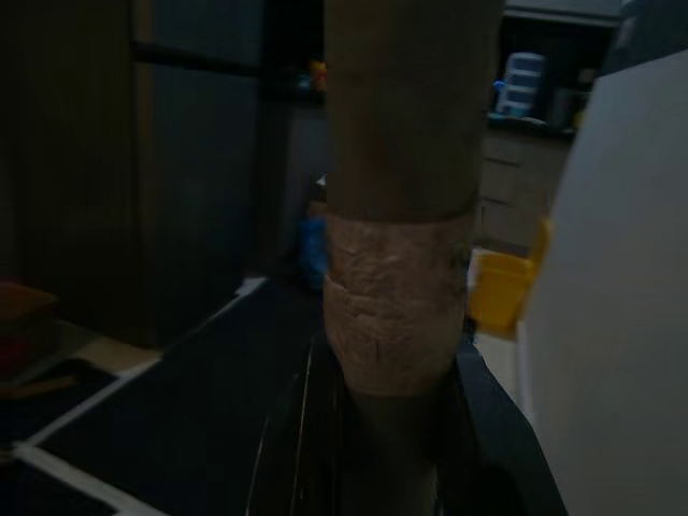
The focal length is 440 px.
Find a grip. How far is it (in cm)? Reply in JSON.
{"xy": [398, 312], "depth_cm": 6.6}
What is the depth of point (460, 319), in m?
0.072
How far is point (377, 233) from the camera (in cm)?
6.3
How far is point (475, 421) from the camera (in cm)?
6.5
